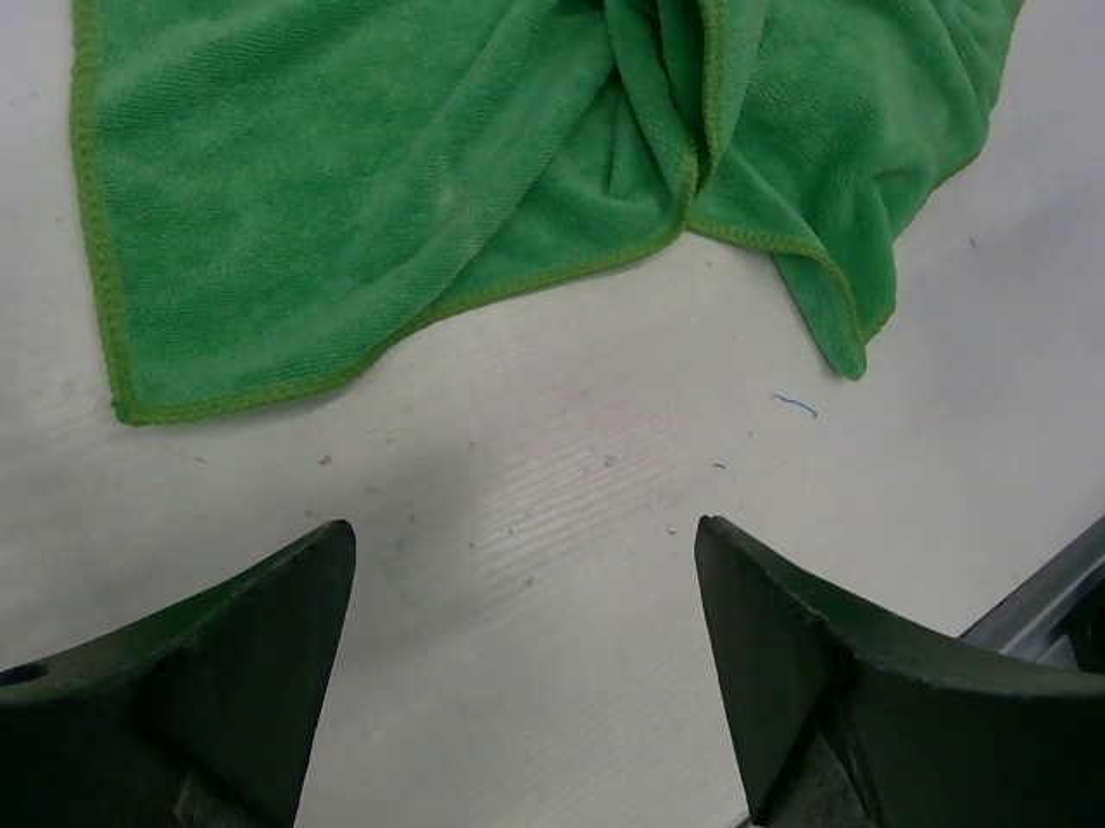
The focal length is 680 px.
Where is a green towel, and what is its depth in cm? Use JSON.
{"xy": [316, 180], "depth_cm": 19.6}
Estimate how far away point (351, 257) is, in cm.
19.9
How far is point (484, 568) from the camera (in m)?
0.22
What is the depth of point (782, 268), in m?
0.26
